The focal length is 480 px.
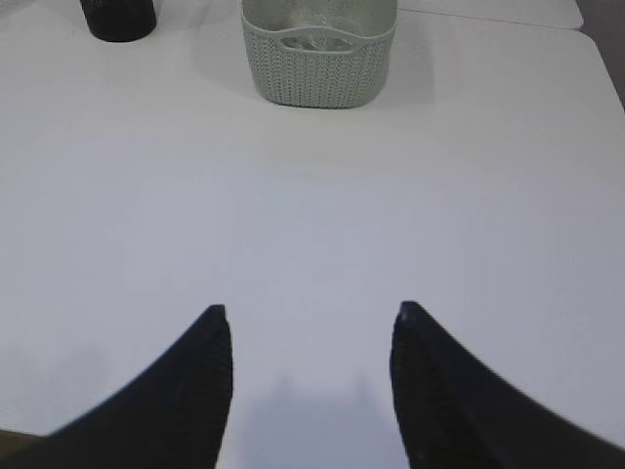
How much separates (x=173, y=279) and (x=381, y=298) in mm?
163

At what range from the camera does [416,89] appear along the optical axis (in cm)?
53.8

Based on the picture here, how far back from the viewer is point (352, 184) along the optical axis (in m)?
0.446

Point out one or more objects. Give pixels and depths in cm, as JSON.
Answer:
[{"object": "basket", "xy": [317, 59], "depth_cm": 44.6}]

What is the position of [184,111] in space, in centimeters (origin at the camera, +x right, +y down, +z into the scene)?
(-13.4, -10.6, 49.4)

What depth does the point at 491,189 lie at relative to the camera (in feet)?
1.481

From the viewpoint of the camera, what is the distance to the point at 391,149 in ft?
1.567

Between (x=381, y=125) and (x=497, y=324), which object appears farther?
(x=381, y=125)

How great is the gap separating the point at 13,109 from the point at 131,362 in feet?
1.005

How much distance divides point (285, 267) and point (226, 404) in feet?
0.906

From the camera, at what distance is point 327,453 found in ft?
1.000

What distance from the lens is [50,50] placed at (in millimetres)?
544

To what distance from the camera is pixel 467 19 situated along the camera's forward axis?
0.635 m

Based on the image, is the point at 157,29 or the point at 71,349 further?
the point at 157,29

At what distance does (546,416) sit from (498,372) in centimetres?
29.9

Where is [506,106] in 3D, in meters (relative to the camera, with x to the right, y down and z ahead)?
(0.211, -0.120, 0.528)

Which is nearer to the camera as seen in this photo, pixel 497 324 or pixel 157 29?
pixel 497 324

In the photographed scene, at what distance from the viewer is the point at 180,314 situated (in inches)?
14.04
